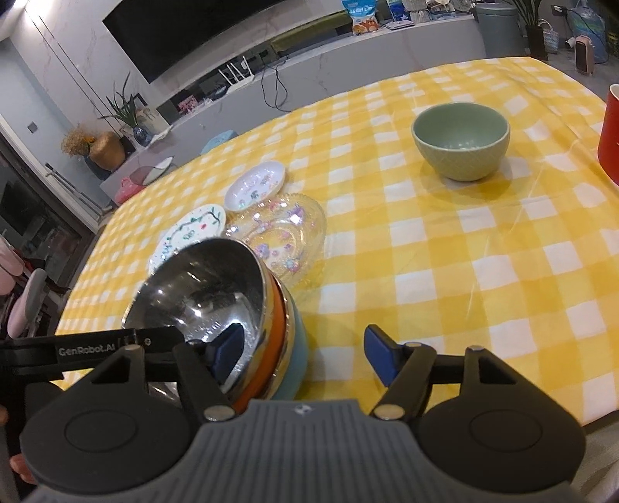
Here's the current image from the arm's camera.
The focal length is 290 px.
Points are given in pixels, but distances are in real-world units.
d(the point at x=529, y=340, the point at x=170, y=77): 229.0 cm
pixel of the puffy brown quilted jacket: puffy brown quilted jacket not found
